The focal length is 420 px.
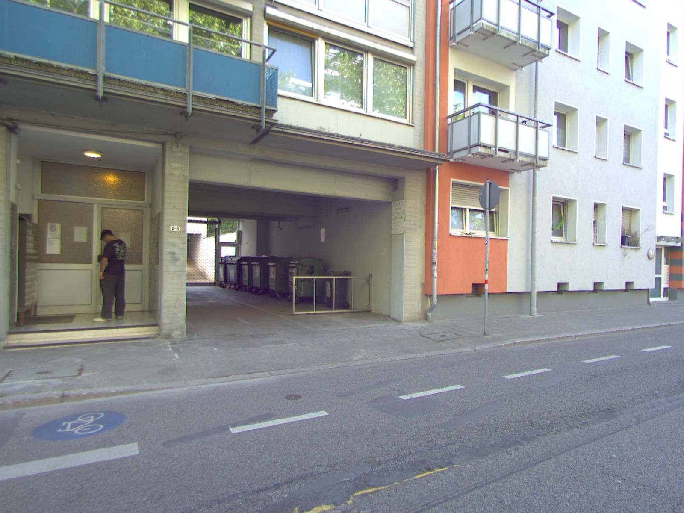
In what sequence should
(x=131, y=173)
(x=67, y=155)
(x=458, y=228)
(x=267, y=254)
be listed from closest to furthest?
(x=67, y=155), (x=131, y=173), (x=458, y=228), (x=267, y=254)

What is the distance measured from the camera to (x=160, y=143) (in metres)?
7.76

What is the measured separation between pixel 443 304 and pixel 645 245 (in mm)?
9677

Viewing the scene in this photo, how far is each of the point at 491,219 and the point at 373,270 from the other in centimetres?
364

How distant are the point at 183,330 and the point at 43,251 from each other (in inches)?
139

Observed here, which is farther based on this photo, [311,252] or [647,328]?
[311,252]

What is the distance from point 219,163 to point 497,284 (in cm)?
772

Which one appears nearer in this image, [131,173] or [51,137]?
[51,137]

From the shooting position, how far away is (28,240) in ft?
28.4

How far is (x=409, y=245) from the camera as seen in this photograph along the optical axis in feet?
33.2

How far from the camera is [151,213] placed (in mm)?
9365

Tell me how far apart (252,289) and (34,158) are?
934cm

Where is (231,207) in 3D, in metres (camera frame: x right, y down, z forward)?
(-3.46, -1.47, 13.42)

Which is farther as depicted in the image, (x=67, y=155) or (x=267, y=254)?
(x=267, y=254)

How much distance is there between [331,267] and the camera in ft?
40.7

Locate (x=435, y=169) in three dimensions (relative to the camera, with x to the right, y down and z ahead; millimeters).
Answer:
(2294, -2030, 10220)

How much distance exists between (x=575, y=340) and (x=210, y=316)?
25.5ft

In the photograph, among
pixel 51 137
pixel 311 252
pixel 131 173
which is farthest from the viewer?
pixel 311 252

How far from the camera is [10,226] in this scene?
7031mm

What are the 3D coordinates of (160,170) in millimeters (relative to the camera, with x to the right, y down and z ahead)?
(-3191, -1458, 7567)

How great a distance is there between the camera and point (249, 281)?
17.3 meters

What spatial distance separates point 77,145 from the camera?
311 inches

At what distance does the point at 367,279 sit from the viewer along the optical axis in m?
11.5
